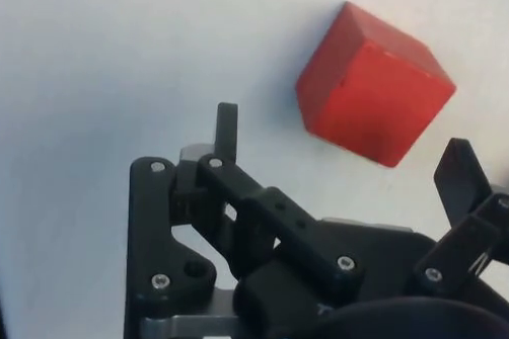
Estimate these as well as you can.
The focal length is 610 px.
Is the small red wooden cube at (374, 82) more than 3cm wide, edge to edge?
Yes.
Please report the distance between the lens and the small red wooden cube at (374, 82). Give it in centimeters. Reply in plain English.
Looking through the camera, the small red wooden cube at (374, 82) is about 26.5cm away.
